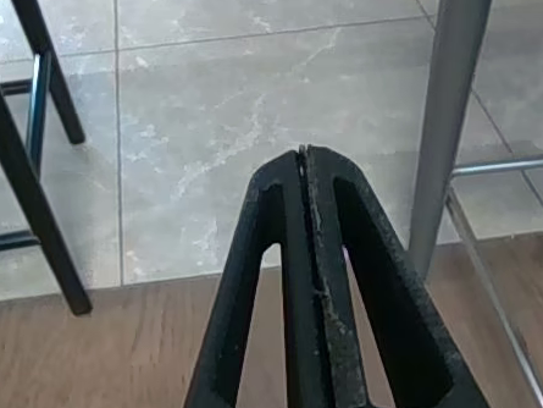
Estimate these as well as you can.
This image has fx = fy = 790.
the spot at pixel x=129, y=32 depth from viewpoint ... 1496 millimetres
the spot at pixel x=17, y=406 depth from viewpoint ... 893 millimetres
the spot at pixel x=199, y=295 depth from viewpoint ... 1019 millimetres
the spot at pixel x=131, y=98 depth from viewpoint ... 1338 millimetres
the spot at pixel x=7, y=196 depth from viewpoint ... 1154 millimetres
